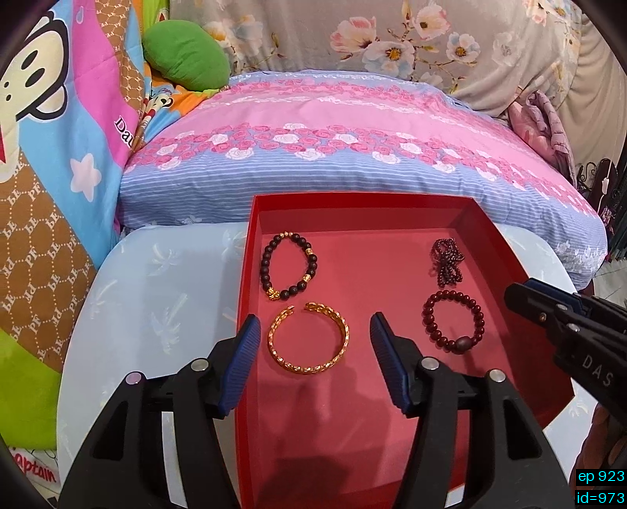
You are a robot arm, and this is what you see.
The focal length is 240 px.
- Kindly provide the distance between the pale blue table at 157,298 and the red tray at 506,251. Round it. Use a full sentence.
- The vector from the pale blue table at 157,298 to the red tray at 506,251 has a length of 34 centimeters.
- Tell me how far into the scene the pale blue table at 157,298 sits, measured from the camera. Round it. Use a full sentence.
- The depth of the pale blue table at 157,298 is 19 centimeters.
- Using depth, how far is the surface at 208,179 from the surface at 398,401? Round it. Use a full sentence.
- The Euclidean distance from the surface at 208,179 to the surface at 398,401 measures 29 centimeters.
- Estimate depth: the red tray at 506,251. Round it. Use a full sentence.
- In camera coordinates, the red tray at 506,251 has a depth of 18 centimeters.
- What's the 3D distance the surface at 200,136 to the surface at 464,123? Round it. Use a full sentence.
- A straight line from the surface at 200,136 to the surface at 464,123 would be 73 centimeters long.
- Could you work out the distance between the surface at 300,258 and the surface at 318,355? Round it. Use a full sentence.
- A string stretched from the surface at 300,258 to the surface at 318,355 would measure 9 centimeters.
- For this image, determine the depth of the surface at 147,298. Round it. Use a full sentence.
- The range from the camera to the surface at 147,298 is 19 centimeters.
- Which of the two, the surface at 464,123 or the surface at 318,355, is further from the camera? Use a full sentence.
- Of the surface at 464,123 and the surface at 318,355, the camera is farther from the surface at 464,123.
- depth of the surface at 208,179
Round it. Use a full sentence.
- Seen from the camera, the surface at 208,179 lies at a depth of 27 centimeters.
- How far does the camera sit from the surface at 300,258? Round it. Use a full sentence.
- The surface at 300,258 appears at a camera distance of 22 centimeters.
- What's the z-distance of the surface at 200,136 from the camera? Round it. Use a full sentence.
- Along the camera's viewing axis, the surface at 200,136 is 33 centimeters out.
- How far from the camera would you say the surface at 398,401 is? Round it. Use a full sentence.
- The surface at 398,401 has a depth from the camera of 7 centimeters.
